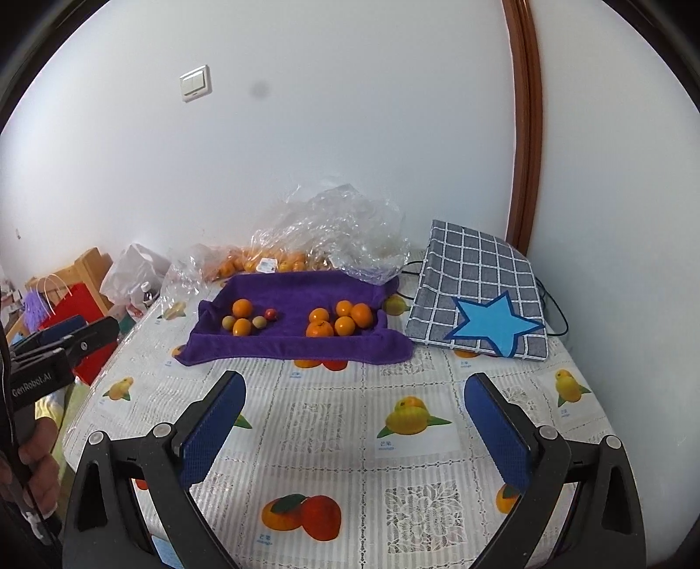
What's the depth to the tabletop at (333, 420) in mm?
=> 308
depth from camera for the blue star at (481, 302)
Report lengths in mm.
=> 444
Give me the depth of the spot at pixel (504, 507). Report lengths in mm.
=> 184
Need depth of the spot at pixel (360, 434) from the camera. Report lengths in mm.
=> 288
